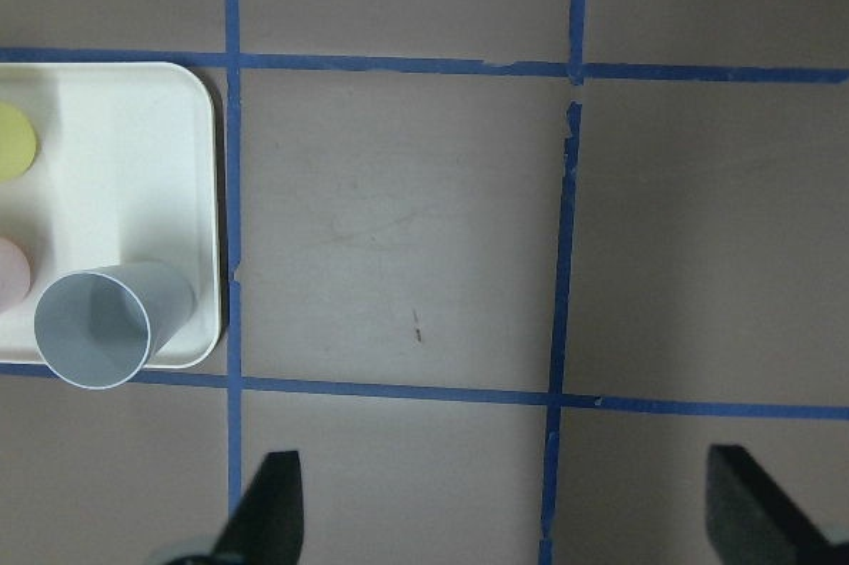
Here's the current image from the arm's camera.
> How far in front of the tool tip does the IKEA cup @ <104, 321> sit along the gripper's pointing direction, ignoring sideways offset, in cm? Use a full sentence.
The gripper's remaining advance to be level with the IKEA cup @ <104, 321> is 30.3 cm.
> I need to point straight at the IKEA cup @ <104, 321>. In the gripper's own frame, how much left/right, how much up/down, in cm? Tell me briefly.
The gripper should go 25.9 cm left and 4.6 cm down.
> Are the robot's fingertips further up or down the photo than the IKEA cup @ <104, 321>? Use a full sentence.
In the photo, the robot's fingertips appear further down.
